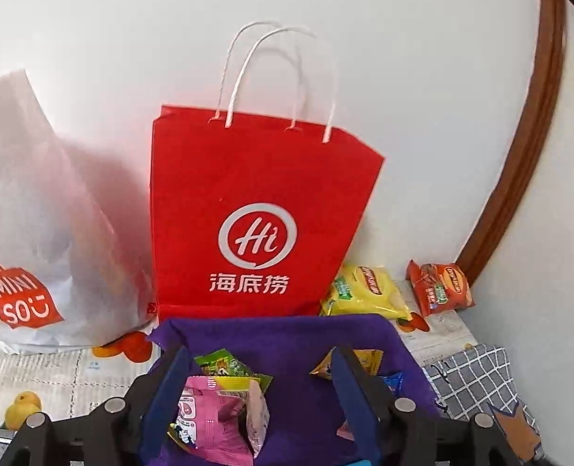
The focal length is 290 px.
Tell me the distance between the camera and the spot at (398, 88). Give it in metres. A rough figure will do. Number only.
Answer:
0.36
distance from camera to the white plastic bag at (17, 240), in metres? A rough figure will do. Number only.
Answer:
0.16
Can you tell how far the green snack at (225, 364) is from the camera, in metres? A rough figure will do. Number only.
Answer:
0.26
